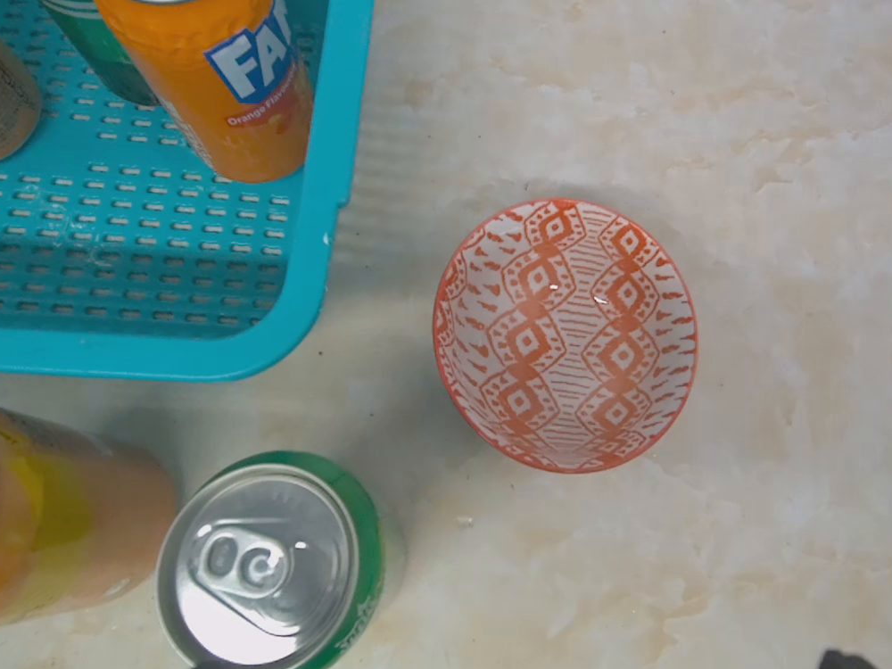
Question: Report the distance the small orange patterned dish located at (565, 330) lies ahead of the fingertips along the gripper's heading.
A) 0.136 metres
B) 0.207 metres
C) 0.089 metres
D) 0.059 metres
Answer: B)

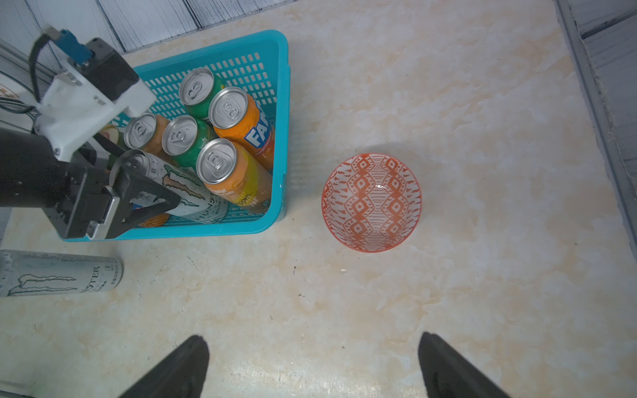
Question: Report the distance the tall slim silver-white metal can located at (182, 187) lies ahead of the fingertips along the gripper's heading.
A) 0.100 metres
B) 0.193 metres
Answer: B)

